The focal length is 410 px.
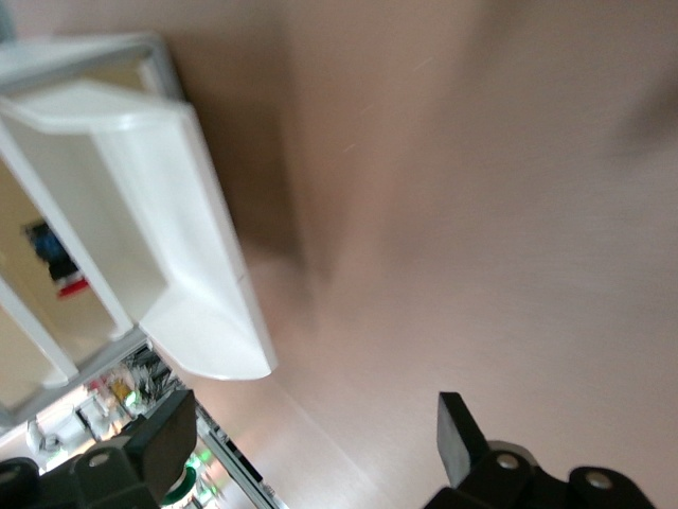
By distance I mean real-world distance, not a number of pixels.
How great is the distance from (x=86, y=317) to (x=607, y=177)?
0.476 m

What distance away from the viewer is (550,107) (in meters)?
0.191

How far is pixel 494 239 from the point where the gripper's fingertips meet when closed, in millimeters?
153

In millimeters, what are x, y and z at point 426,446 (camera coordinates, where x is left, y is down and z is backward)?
(-91, 204, -443)

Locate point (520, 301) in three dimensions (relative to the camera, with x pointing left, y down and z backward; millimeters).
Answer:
(-113, 27, -260)

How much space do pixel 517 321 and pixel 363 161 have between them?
15.0 cm

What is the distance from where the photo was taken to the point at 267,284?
1.646 ft

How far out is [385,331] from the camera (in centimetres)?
38.1

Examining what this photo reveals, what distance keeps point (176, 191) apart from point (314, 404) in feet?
1.298

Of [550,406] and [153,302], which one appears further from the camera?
[153,302]

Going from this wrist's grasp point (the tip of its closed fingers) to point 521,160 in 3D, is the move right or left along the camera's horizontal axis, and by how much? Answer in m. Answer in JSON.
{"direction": "right", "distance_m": 0.104}

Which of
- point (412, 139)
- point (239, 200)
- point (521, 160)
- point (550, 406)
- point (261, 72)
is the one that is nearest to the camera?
point (521, 160)

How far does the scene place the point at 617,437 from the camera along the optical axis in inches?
10.38

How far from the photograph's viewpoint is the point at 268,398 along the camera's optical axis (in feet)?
2.493

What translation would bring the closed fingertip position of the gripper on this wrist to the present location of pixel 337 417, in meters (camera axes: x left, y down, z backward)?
(-0.003, 0.159, -0.409)

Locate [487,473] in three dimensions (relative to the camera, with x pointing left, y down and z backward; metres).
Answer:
(-0.036, 0.053, -0.101)

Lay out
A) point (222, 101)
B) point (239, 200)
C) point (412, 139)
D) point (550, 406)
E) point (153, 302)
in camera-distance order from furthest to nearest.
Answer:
point (153, 302)
point (239, 200)
point (222, 101)
point (550, 406)
point (412, 139)

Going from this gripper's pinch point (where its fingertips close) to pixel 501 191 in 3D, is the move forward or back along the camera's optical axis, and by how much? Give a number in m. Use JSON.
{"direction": "forward", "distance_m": 0.065}

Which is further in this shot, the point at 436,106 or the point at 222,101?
the point at 222,101

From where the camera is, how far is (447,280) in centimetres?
29.4

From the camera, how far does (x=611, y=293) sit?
0.217m

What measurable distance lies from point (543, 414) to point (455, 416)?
21.0cm

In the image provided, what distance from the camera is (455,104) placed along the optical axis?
0.222 meters

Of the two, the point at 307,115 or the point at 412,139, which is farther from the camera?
the point at 307,115

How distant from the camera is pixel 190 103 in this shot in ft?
1.337

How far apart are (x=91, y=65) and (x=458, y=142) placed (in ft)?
1.050

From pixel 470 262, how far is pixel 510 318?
0.046 metres
